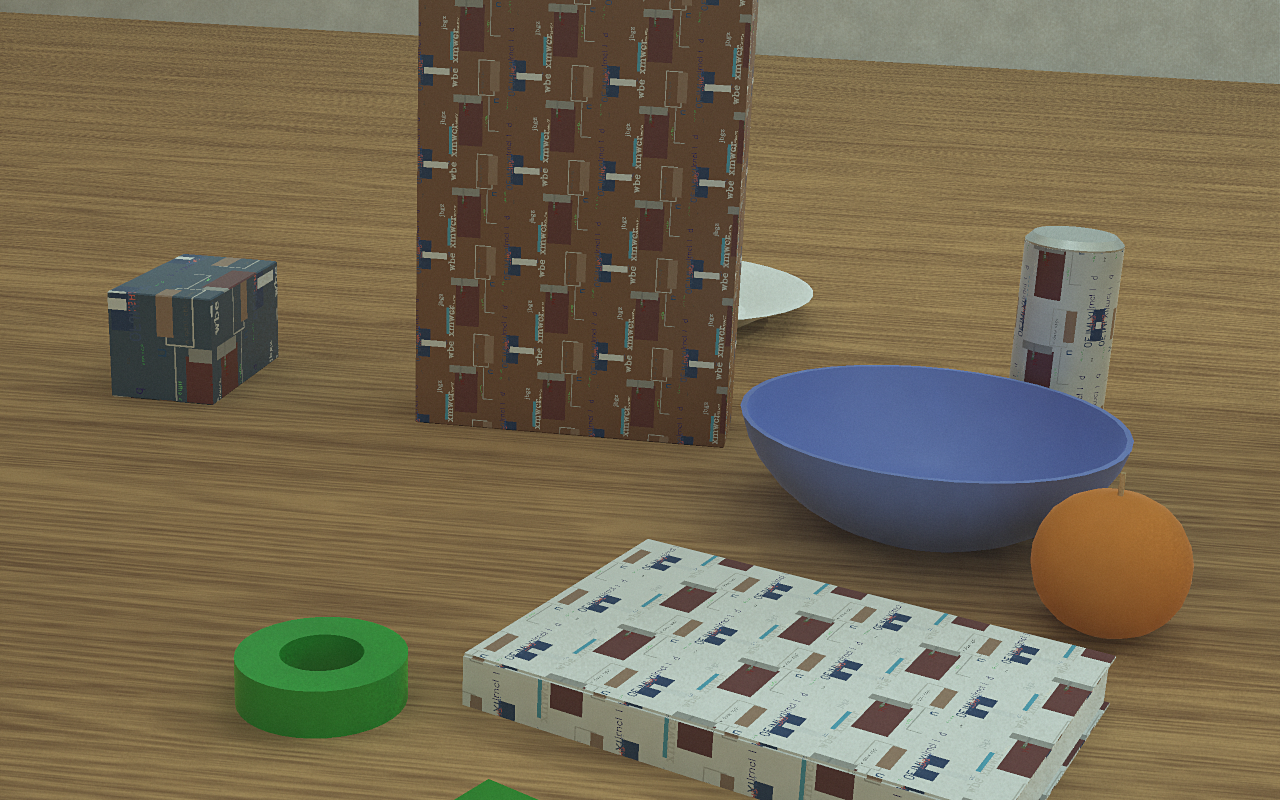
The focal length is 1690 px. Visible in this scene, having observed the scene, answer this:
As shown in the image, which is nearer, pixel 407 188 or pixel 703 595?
pixel 703 595

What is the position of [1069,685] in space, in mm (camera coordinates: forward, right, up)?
(639, 163, -108)

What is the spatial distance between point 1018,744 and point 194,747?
29.4cm

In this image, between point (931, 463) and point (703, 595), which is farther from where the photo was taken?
point (931, 463)

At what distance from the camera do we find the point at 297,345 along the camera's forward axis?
3.696 ft

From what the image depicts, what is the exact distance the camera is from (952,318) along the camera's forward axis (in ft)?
4.220

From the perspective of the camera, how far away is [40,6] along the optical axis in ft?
11.267

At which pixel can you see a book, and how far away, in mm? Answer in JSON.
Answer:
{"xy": [790, 684], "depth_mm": 629}

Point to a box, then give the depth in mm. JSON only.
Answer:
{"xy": [193, 328], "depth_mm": 980}

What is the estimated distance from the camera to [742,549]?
81.4 cm

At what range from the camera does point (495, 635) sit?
2.158 ft

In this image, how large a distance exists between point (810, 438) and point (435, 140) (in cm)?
26.3

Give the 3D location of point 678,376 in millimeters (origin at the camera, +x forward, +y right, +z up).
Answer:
(951, 22, 13)

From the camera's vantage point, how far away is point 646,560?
2.422 ft

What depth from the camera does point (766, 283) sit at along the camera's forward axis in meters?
1.302

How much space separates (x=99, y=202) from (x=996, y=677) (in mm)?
1161

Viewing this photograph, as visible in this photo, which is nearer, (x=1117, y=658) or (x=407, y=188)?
(x=1117, y=658)

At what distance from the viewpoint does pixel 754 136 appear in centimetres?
219.8

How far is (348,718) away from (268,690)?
0.031 metres
